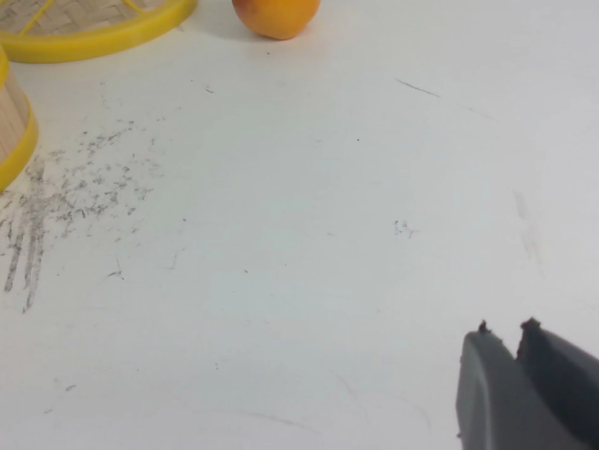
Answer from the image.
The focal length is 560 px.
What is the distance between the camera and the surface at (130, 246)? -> ~0.318 m.
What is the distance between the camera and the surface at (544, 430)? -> ~0.083 m.
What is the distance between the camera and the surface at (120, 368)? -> ~0.259 m.
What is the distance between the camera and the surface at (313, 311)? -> ~0.272 m.
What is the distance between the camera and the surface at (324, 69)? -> ~0.444 m.
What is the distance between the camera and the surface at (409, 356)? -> ~0.249 m.
